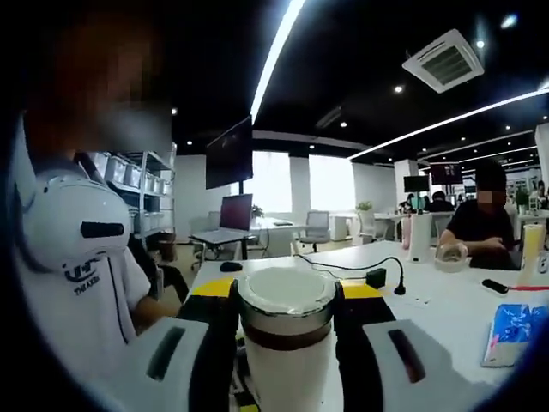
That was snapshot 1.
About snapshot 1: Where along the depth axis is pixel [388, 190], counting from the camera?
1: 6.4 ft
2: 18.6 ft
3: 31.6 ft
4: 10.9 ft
2
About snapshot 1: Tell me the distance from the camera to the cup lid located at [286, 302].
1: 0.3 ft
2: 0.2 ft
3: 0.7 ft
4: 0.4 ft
1
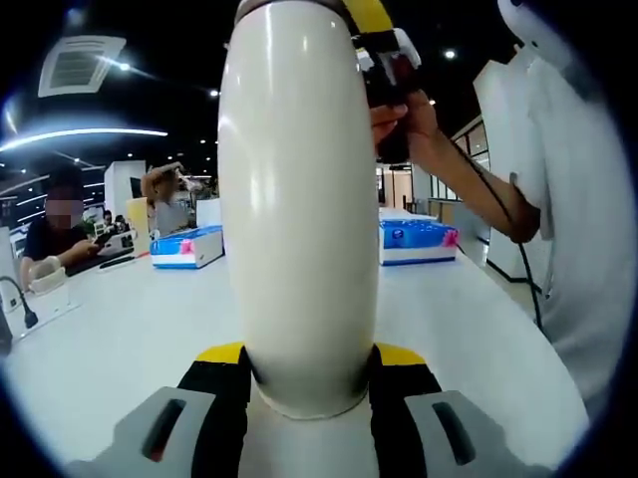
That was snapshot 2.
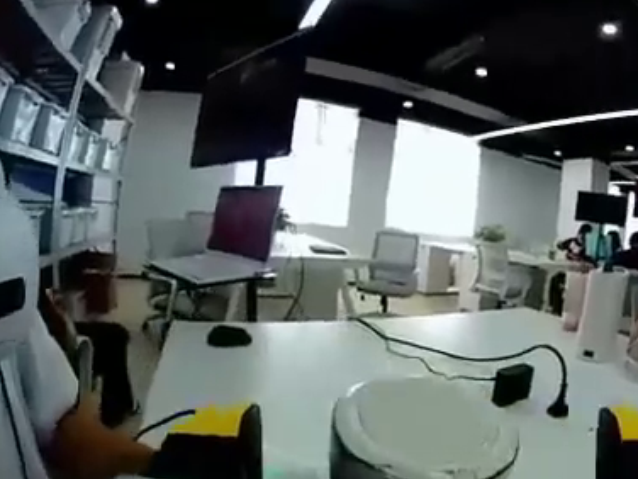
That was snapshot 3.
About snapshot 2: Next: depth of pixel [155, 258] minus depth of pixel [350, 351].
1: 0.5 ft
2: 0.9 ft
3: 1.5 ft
2
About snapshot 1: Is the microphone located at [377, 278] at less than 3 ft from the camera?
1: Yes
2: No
1
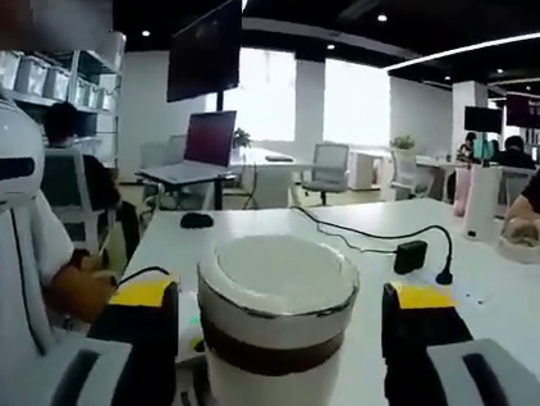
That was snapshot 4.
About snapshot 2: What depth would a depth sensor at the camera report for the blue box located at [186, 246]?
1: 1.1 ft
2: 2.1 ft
1
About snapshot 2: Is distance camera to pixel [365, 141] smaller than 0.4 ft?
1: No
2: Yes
2
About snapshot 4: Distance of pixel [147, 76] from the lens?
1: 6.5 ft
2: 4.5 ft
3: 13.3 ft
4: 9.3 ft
3
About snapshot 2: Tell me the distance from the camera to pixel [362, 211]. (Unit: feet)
0.2 ft
